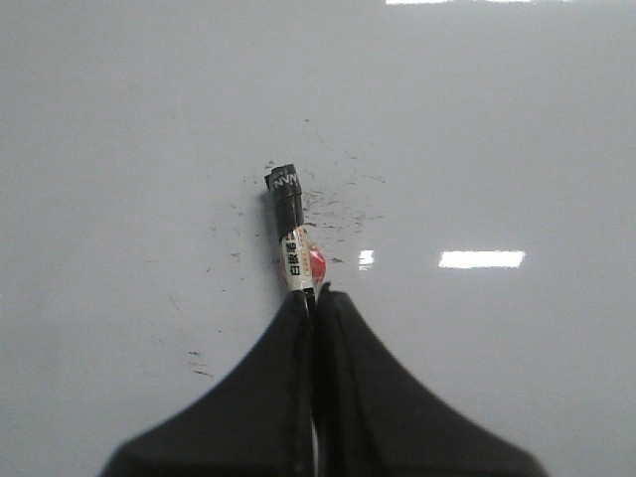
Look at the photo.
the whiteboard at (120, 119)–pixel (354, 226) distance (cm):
18.0
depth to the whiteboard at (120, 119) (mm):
345
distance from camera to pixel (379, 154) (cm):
34.0
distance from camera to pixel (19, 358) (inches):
12.7
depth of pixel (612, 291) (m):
0.324
